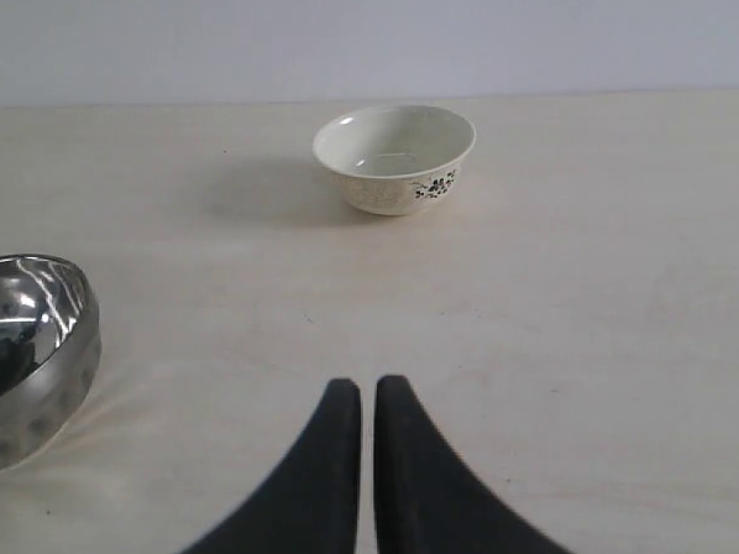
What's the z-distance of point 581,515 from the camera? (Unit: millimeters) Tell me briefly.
From the viewpoint of this photo, point 581,515 is 278mm away.
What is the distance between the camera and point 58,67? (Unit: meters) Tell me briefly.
From the viewpoint of this photo, point 58,67 is 0.694m away.
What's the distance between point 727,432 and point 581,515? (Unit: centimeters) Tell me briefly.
The actual distance between point 727,432 and point 581,515 is close to 9.1cm.
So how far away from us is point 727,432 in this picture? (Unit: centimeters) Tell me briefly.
From the lens, point 727,432 is about 30.5cm away.
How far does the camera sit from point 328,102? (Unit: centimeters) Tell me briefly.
Point 328,102 appears at a camera distance of 67.8cm.
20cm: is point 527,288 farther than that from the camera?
yes
